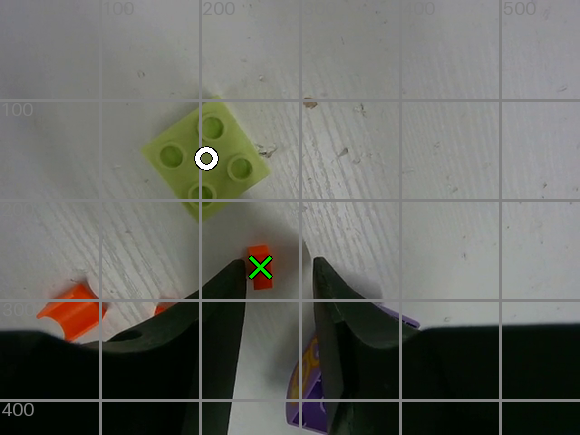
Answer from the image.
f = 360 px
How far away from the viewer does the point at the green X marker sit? 14.9 cm
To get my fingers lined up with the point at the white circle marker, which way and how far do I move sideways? Left 2.3 cm
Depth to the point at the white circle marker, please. 11.9 cm
